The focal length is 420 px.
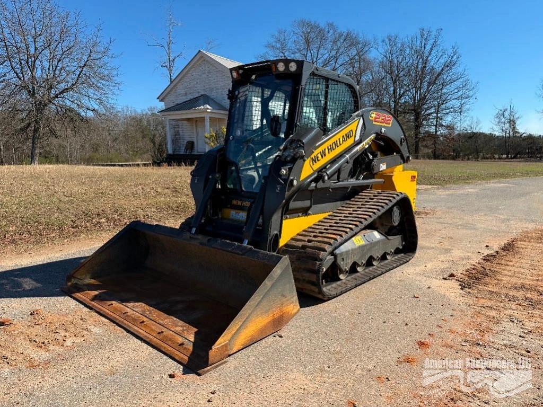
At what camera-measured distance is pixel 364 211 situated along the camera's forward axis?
213 inches

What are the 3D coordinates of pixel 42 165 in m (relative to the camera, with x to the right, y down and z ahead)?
(-9.17, -1.52, 16.86)

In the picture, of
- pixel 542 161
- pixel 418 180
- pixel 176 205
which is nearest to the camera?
pixel 176 205

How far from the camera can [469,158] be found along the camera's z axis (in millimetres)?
49750

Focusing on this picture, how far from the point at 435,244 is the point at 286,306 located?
4584 millimetres

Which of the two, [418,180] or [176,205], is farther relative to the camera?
[418,180]

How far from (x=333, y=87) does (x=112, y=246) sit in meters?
3.42

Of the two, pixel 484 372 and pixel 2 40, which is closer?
pixel 484 372

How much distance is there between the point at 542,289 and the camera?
5.02 meters

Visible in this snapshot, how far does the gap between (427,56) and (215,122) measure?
101 feet

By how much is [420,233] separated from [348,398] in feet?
19.8

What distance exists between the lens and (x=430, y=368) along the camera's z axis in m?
3.26

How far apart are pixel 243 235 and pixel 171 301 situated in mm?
1004

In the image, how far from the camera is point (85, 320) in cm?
405

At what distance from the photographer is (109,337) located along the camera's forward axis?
3725 millimetres

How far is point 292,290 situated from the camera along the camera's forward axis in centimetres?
379

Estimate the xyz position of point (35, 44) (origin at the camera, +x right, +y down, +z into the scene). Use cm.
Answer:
(-1208, -817, 2156)

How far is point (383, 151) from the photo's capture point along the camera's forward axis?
22.4ft

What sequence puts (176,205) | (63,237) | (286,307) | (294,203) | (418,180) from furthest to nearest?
(418,180) → (176,205) → (63,237) → (294,203) → (286,307)

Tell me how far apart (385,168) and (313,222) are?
82.3 inches

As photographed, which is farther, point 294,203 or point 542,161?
point 542,161

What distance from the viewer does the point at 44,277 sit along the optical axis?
5418 millimetres

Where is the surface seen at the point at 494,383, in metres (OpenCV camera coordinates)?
(1.61, 1.30, 3.04)
